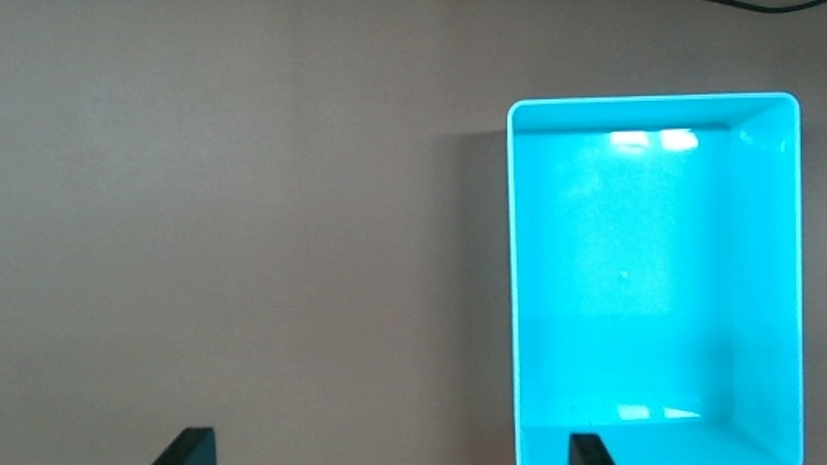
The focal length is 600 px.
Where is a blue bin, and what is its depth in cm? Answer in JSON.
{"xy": [655, 208], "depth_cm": 59.3}
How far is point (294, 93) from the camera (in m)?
0.594
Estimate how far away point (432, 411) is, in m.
0.602
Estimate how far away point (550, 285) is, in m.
0.596
